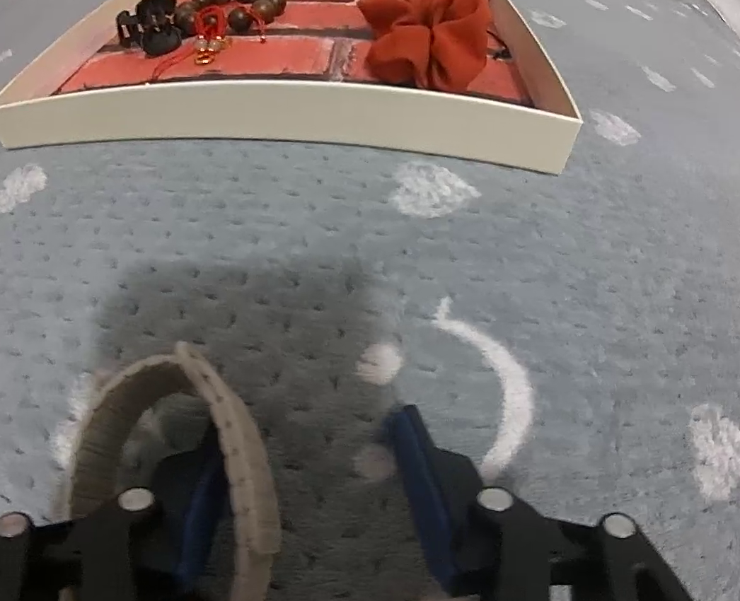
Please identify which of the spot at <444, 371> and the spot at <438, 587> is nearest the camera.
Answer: The spot at <438, 587>
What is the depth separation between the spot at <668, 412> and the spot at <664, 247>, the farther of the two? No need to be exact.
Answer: 0.05 m
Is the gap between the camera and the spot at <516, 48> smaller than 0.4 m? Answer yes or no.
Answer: Yes
